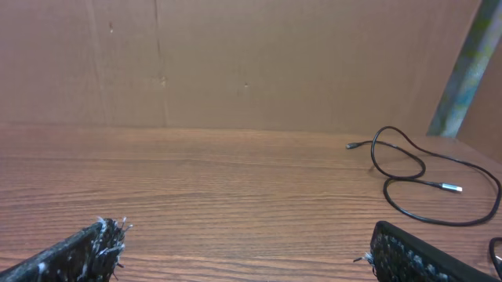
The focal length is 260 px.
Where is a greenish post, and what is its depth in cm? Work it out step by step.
Position in the image: (467, 63)
Opposite edges: (455, 63), (482, 75)
Size in pixels = √((482 - 455)² + (75 - 63)²) = 30 px
Physical size ≈ 6.9 cm
Depth = focal length · physical size / size in pixels = 260 · 6.9 / 30 = 59.8 cm
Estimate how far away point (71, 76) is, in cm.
58.4
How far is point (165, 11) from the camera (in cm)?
52.9
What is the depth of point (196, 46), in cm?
56.1
